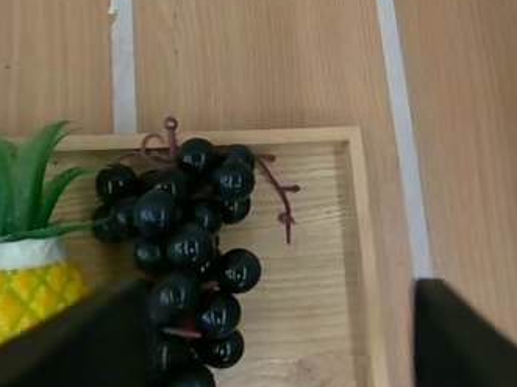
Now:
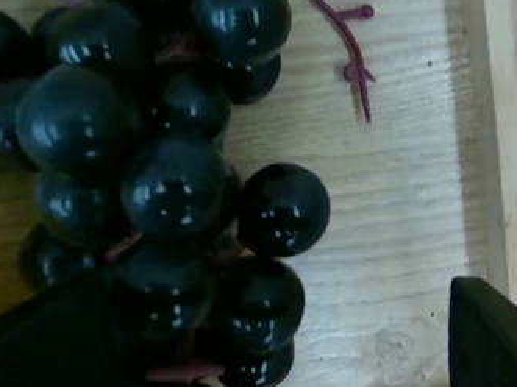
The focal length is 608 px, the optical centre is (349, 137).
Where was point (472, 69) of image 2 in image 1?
[351, 216]
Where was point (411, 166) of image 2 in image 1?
[318, 265]
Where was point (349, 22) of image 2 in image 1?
[286, 191]
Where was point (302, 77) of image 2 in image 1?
[262, 216]
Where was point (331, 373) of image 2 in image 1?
[271, 385]
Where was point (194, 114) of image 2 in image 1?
[206, 222]
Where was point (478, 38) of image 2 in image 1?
[351, 198]
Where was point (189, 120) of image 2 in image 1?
[212, 223]
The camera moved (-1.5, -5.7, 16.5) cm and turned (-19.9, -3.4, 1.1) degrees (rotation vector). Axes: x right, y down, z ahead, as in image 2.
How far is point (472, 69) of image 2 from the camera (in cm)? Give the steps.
Same point in image 1: (351, 216)
Lens distortion: small
Corrected for the turn = (351, 216) rotated by (19.9, 3.4, -1.1) degrees = (387, 2)
Disparity in x = 387 − 472 = -85 px
Pixels from centre = 387 − 349 = 38 px
Depth = (focal length × move right − pixels from centre × move ahead) / disparity = (608 × (-1.5) − 38 × 16.5) / (-85) = (-912 − 627) / (-85) = -1539 / (-85) = 18.1 cm
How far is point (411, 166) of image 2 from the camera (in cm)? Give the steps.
Same point in image 1: (318, 265)
Lens distortion: small
Corrected for the turn = (318, 265) rotated by (19.9, 3.4, -1.1) degrees = (355, 52)
Disparity in y = 52 − 166 = -114 px
Pixels from centre = 52 − 137 = -85 px
Depth = (focal length × move down − pixels from centre × move ahead) / disparity = (608 × (-5.7) − (-85) × 16.5) / (-114) = (-3465.6 − (-1402.5)) / (-114) = -2063.1 / (-114) = 18.1 cm
